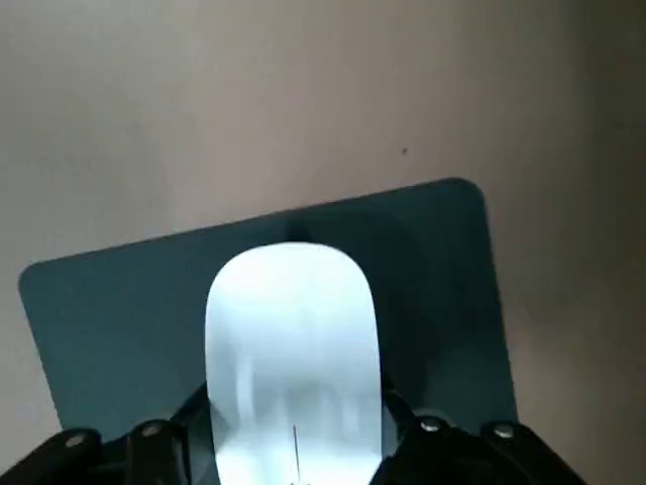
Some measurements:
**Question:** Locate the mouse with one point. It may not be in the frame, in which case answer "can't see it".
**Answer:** 291,322

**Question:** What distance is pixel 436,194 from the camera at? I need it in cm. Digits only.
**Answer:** 15.6

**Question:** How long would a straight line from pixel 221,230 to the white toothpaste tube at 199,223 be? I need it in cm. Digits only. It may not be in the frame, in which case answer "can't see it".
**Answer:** can't see it

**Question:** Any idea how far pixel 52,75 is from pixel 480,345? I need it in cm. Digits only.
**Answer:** 21.7

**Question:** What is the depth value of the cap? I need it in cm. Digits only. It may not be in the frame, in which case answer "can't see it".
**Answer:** can't see it

